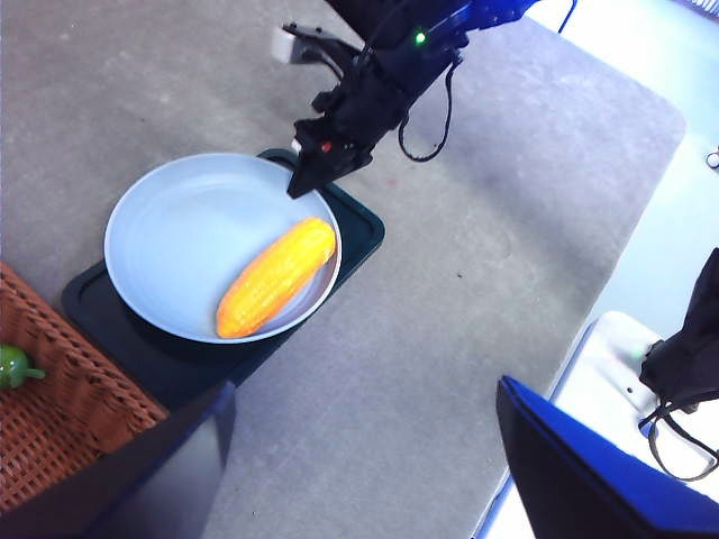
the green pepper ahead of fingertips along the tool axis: 200 millimetres.
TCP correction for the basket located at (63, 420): Left: 222 millimetres; down: 162 millimetres.
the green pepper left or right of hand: Left.
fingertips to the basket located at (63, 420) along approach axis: 205 millimetres.
